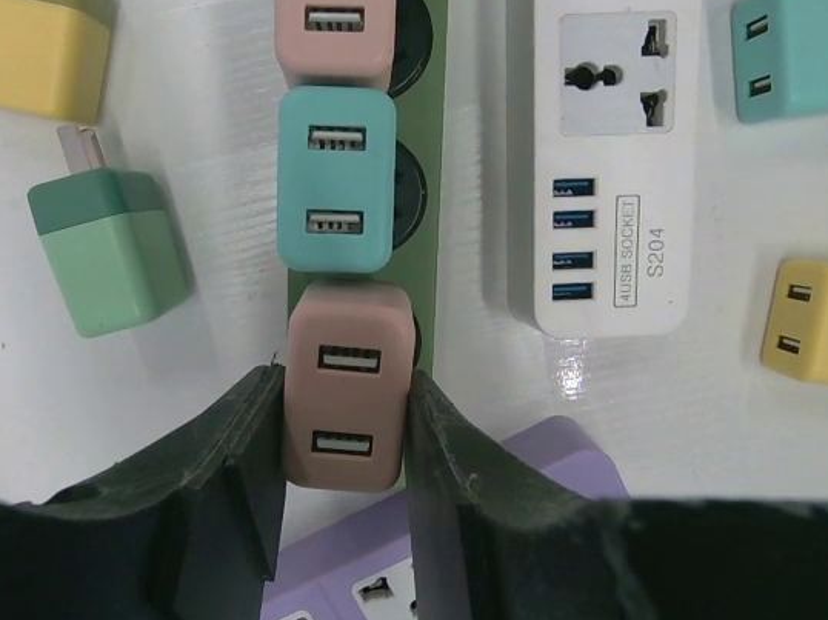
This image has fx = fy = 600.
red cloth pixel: not visible
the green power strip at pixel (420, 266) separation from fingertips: 49 millimeters
